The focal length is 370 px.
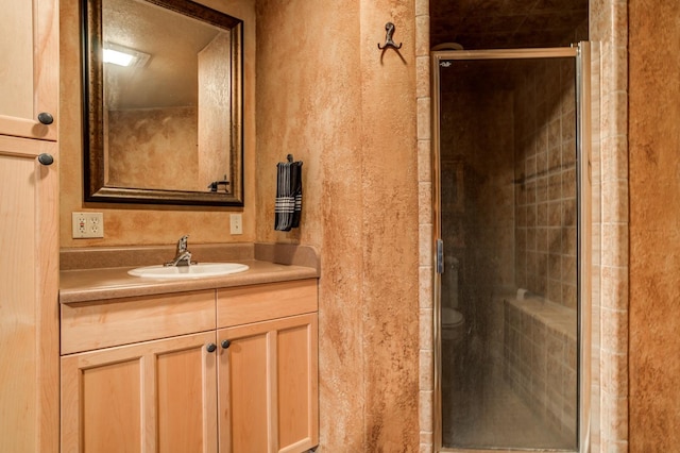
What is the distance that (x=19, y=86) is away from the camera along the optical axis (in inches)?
39.9

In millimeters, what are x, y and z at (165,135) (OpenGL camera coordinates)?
(-850, 442, -1775)

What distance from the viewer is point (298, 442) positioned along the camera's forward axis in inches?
60.7

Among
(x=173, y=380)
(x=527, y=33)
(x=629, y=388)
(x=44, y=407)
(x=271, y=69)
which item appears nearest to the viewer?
(x=44, y=407)

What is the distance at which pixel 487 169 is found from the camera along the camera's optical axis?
5.79ft

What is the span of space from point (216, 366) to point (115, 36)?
150 centimetres

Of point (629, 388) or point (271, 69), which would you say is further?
point (271, 69)

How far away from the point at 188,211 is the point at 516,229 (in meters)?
1.66

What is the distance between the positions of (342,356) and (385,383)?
198mm

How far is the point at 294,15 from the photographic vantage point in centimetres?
174

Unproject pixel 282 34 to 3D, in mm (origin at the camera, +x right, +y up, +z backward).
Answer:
(-291, 962, -1832)

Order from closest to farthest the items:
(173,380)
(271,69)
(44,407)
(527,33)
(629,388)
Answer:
(44,407) < (173,380) < (629,388) < (271,69) < (527,33)

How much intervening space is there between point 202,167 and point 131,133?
35 cm

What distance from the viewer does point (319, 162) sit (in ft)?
5.27

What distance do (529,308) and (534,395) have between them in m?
0.40

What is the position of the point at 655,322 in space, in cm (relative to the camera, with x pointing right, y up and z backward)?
(127, -39, -147)

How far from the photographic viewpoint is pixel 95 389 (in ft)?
3.66

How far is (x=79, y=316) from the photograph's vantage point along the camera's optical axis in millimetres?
1086

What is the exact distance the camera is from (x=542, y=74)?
1.75 m

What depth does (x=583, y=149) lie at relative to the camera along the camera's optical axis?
5.25 ft

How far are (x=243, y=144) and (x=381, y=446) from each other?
1610 millimetres

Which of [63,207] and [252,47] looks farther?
[252,47]

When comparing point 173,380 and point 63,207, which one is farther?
point 63,207
